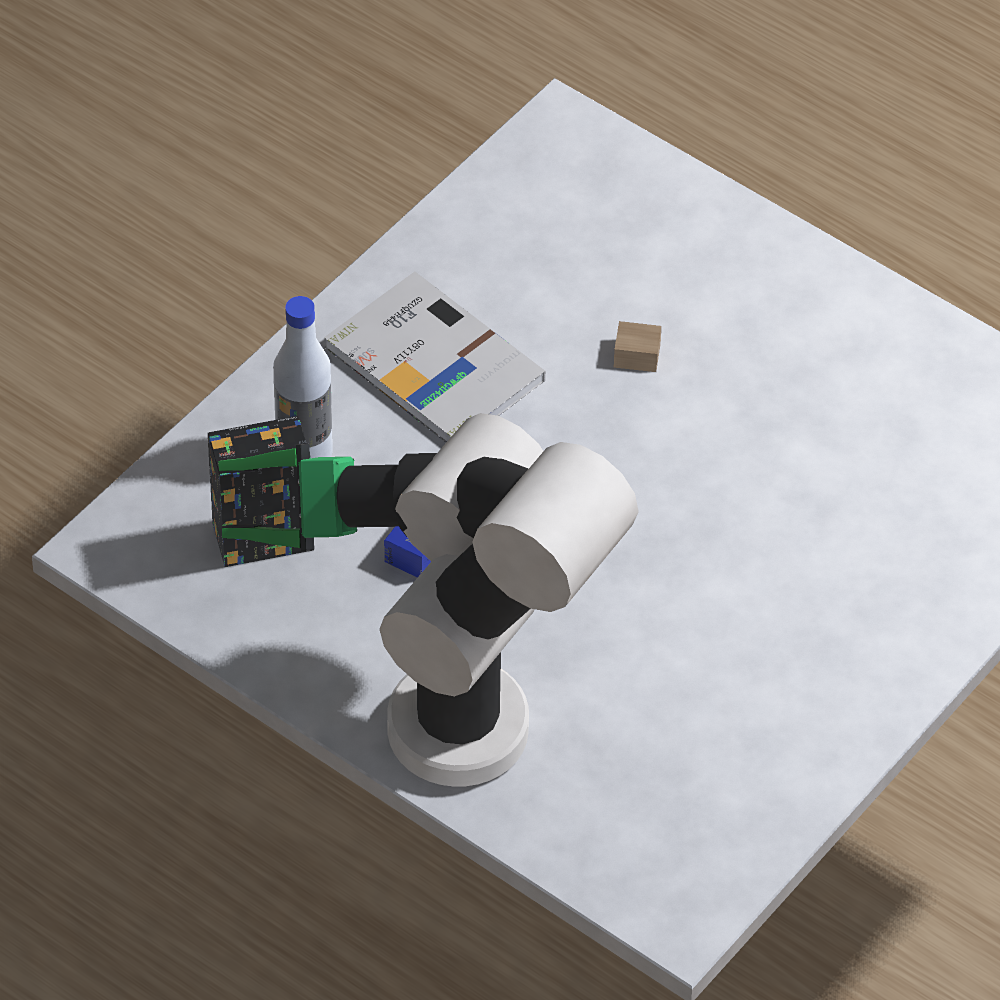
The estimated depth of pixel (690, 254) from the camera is 506 cm.
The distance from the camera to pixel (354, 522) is 453 cm.
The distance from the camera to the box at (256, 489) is 469 cm.
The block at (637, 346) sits 494 cm from the camera.
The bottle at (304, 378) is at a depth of 475 cm.
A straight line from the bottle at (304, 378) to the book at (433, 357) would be 24 cm long.
